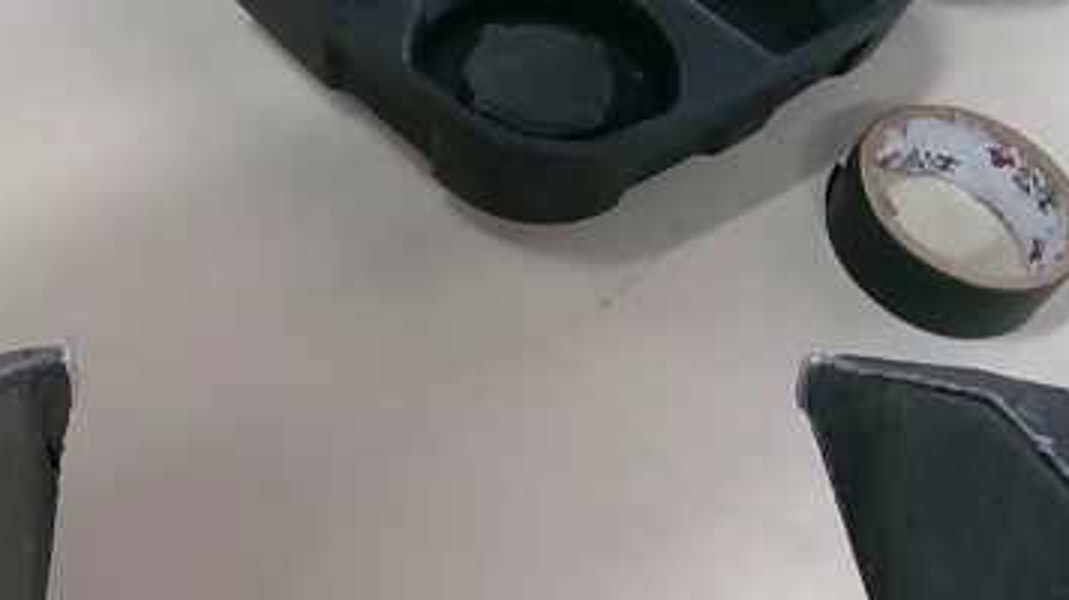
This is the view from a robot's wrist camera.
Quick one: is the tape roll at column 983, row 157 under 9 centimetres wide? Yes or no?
yes
